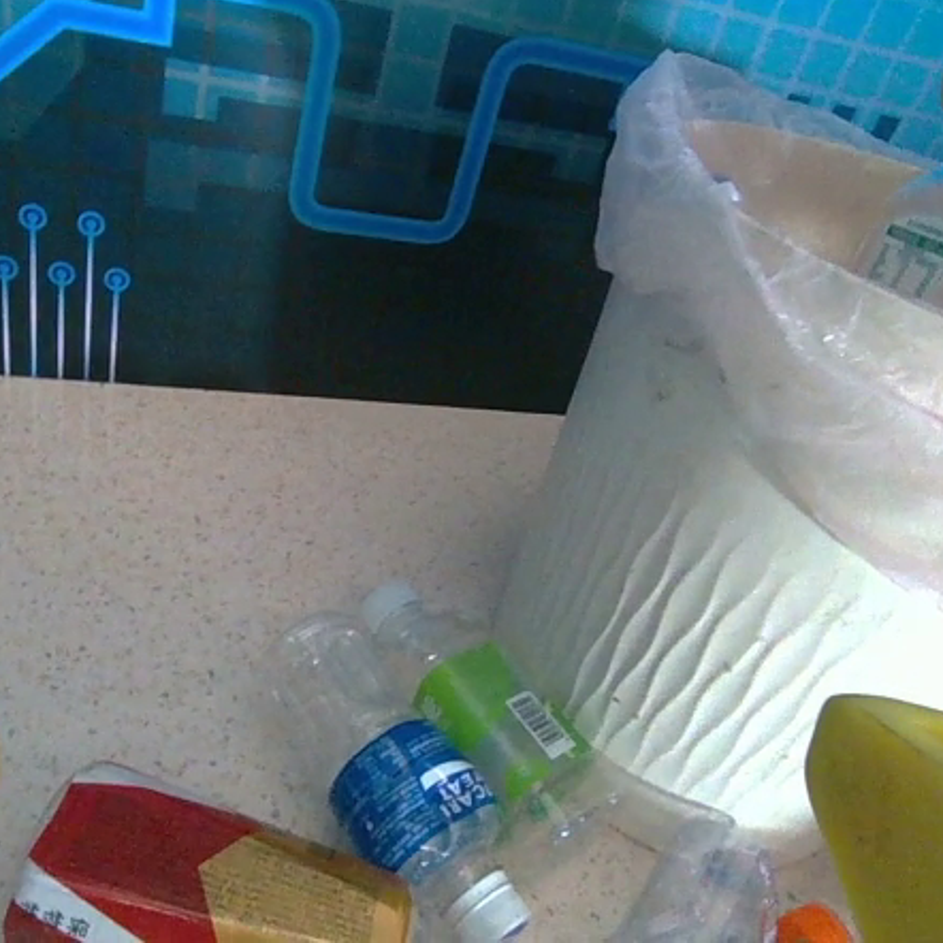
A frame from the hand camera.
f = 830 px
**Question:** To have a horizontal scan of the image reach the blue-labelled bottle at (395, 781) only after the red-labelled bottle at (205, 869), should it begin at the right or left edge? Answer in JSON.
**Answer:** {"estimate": "left"}

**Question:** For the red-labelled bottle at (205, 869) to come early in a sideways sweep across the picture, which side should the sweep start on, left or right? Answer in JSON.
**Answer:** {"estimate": "left"}

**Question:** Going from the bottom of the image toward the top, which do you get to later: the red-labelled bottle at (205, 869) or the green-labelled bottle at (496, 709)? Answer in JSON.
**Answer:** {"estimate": "the green-labelled bottle"}

